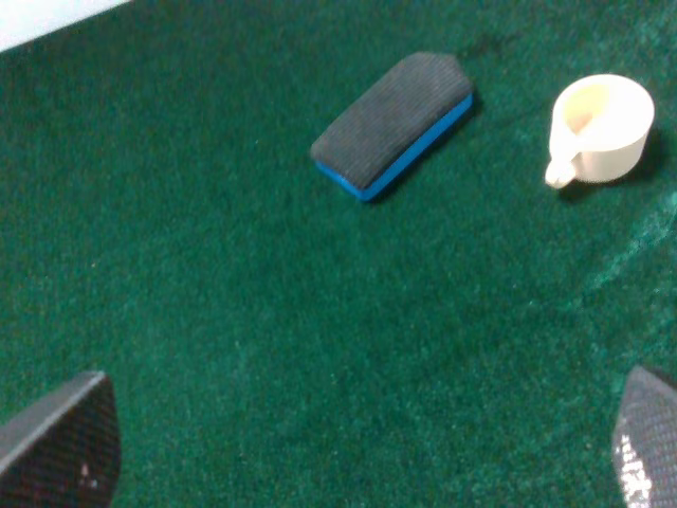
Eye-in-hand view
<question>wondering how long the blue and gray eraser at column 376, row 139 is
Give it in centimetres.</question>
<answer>11.7cm</answer>
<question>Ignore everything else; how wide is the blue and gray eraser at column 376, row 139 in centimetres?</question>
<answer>5.6cm</answer>
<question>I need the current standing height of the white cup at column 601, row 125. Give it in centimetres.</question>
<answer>4.1cm</answer>
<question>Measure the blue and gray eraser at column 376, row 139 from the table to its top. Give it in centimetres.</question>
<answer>3.1cm</answer>
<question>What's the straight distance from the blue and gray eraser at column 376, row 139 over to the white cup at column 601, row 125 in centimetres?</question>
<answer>14.2cm</answer>
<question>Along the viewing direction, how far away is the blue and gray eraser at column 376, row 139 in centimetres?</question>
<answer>41.7cm</answer>
